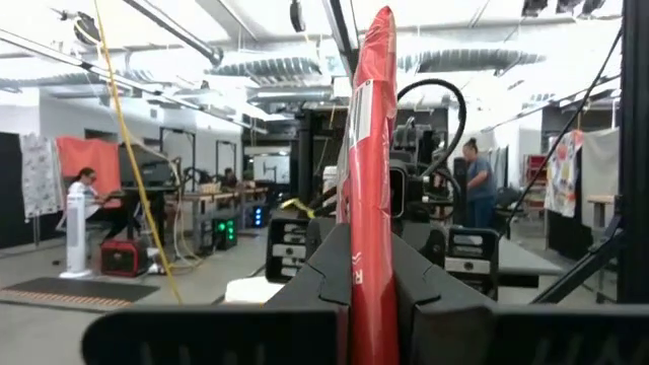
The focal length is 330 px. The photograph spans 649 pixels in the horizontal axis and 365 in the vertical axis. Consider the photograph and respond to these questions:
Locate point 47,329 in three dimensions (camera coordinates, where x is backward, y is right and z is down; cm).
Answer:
(-246.3, -212.3, 108.7)

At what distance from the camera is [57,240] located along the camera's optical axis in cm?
505.0

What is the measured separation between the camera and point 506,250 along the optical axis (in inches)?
42.88

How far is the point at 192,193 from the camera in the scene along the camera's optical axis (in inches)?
192.68

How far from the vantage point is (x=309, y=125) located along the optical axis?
110.2cm

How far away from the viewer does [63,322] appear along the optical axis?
2560 millimetres

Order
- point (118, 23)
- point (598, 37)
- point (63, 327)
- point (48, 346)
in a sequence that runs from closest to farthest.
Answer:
point (48, 346)
point (63, 327)
point (598, 37)
point (118, 23)

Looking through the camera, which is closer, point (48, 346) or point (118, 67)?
point (48, 346)

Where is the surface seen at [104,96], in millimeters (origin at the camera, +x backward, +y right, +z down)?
(-5761, -3940, -1576)

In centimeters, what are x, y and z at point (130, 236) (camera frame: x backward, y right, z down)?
(-388.9, -235.0, 60.9)

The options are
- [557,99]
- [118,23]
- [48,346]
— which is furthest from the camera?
[557,99]

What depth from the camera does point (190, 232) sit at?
5010 millimetres

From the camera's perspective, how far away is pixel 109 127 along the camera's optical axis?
589.3 centimetres

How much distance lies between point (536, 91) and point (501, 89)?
1.816ft

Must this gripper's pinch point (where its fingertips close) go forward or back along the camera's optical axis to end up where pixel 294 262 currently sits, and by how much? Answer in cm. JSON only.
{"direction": "forward", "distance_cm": 18.6}

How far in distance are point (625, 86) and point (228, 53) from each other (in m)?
5.370

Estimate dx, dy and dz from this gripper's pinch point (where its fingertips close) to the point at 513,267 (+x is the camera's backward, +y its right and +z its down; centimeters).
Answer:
(-80.3, 51.2, 20.9)

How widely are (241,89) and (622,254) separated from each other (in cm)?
601.8

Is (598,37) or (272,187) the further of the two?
(272,187)

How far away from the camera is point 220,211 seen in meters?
5.466

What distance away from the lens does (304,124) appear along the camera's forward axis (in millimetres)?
1111

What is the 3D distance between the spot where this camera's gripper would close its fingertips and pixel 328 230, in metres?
0.151

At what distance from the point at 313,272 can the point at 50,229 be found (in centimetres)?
657.4

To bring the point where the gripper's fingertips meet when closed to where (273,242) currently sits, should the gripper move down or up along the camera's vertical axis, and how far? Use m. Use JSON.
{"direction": "down", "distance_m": 0.033}

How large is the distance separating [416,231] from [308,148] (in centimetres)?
87.6

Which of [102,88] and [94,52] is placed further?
[102,88]

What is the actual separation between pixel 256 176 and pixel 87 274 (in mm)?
2914
